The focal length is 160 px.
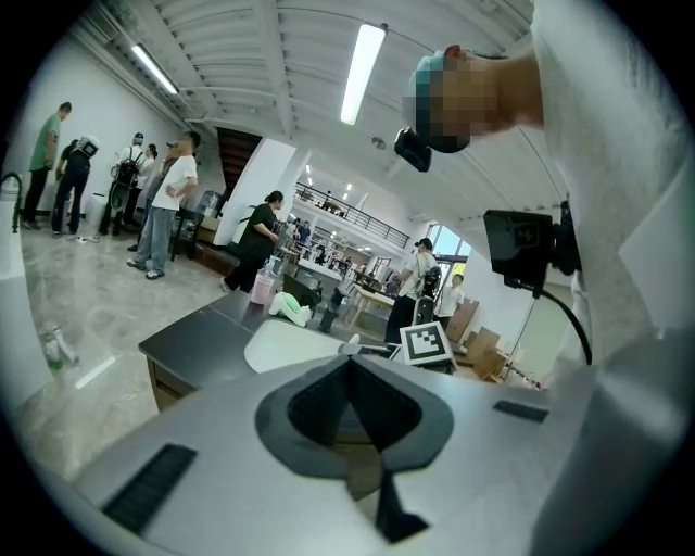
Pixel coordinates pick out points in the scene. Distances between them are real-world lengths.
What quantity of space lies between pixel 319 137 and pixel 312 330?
10.020 feet

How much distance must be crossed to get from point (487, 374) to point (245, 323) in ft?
14.453

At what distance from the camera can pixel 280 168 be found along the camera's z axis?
280.7 centimetres

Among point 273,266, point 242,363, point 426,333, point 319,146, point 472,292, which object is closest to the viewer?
point 426,333

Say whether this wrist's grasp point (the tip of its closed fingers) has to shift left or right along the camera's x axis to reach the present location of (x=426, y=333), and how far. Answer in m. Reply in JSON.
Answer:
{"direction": "right", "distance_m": 0.115}

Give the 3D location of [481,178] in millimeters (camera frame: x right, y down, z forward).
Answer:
(1752, -1319, 1602)

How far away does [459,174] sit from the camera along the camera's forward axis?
1.762 meters

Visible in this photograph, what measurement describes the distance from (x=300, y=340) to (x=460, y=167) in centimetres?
258.0

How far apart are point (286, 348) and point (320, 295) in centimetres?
138.7

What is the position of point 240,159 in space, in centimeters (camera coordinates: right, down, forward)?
(-246.6, -273.8, 284.7)

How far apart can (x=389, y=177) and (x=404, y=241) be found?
10.166 feet

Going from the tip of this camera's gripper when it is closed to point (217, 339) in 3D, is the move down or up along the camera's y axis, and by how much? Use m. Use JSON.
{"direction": "down", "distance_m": 0.090}

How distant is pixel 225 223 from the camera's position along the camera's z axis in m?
2.398

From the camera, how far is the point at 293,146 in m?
2.219

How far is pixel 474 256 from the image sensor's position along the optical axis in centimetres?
400.9

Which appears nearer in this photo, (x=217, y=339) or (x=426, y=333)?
(x=426, y=333)

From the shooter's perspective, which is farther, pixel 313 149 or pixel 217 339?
pixel 313 149

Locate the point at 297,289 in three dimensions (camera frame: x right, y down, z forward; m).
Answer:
(-0.531, 0.113, 1.643)

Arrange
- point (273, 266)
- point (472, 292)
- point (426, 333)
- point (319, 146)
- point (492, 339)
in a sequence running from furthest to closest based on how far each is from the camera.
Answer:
point (472, 292), point (492, 339), point (319, 146), point (273, 266), point (426, 333)

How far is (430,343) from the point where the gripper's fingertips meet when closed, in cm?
16.7

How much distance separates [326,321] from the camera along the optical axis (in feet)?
2.026

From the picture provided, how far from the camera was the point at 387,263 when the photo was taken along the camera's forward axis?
17.159ft

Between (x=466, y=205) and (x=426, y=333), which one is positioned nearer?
(x=426, y=333)

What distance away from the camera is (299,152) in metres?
2.248

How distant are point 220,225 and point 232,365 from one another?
3.048 m

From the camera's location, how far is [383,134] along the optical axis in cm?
173.0

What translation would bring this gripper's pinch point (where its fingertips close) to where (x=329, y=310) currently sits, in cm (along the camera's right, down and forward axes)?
(-7.9, 6.5, 49.3)
